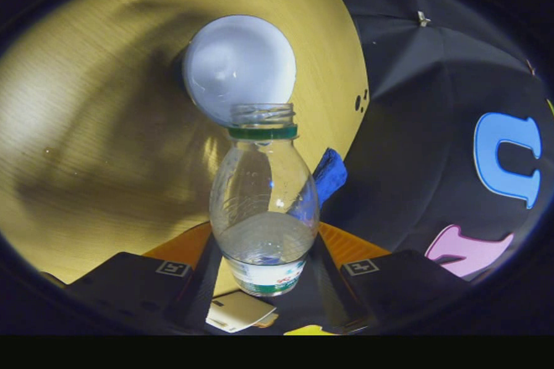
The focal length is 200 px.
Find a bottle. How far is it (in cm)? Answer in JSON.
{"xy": [264, 196], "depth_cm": 9.4}
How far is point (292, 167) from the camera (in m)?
0.096
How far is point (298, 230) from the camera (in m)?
0.099
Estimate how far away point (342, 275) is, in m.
0.073
